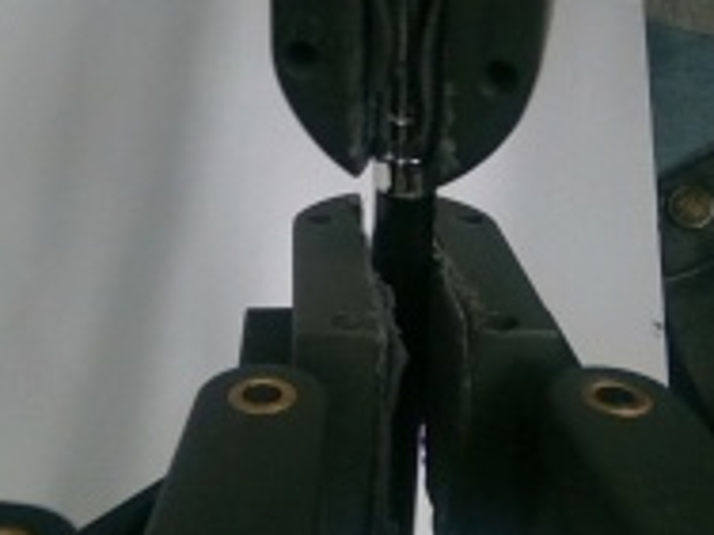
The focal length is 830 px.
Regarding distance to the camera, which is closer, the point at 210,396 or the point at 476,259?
the point at 210,396

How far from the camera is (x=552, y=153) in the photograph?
0.703 ft

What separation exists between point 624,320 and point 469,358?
0.135m

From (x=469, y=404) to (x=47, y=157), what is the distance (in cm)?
15.4

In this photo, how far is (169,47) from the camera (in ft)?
0.696

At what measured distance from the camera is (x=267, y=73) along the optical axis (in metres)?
0.213

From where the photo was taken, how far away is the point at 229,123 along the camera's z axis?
20.8 cm

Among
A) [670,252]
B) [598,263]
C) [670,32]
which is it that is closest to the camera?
[598,263]

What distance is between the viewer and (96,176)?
0.200 m

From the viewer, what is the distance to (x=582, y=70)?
0.222 meters

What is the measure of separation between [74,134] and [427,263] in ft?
0.450

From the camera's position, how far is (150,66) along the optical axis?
0.689ft

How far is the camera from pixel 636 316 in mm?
205

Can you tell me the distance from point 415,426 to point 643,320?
0.124m

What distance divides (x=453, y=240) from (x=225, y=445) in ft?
0.145

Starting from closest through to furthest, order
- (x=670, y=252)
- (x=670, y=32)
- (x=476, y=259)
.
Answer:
(x=476, y=259)
(x=670, y=252)
(x=670, y=32)

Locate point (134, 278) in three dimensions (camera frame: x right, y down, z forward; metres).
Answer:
(-0.053, 0.003, 0.194)

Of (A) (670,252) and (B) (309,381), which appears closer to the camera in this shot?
(B) (309,381)

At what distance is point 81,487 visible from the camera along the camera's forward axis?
0.591 ft

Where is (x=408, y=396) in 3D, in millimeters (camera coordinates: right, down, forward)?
(6, 15, 98)

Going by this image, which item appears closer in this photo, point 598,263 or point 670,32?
point 598,263

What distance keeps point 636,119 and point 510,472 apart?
16.1 cm

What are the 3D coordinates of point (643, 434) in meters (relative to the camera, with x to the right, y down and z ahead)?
(0.023, 0.013, 0.068)
